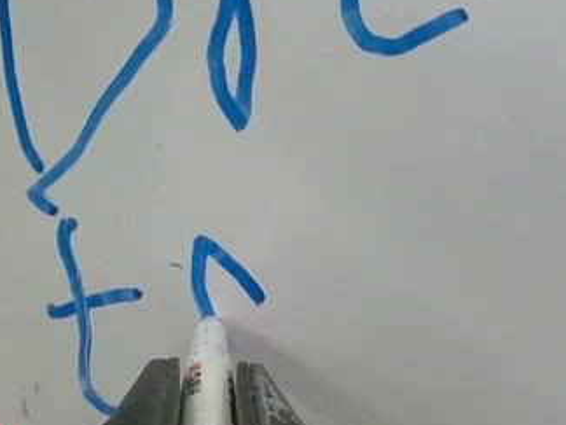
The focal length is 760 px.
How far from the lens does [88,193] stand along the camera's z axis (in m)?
0.176

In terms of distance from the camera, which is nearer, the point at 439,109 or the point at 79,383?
the point at 439,109

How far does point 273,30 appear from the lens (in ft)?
0.527

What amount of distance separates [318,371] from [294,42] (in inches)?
3.07

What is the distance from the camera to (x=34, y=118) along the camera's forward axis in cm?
17.2

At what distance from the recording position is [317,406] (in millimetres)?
188

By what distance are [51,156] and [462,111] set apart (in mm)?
92

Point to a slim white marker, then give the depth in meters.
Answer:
(208, 408), 0.117 meters

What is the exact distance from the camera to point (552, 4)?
0.504 ft

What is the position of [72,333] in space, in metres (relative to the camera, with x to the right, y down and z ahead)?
(-0.054, 0.031, 0.189)

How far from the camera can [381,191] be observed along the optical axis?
0.169 m

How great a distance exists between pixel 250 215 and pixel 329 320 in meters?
0.031

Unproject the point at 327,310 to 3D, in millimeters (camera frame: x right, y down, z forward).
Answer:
(10, 23, 179)

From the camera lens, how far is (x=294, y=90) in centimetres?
16.4

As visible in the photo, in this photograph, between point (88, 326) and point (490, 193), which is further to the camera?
point (88, 326)

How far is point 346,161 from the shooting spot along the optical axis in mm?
168

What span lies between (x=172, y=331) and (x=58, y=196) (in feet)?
0.141

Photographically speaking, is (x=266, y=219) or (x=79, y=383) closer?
(x=266, y=219)
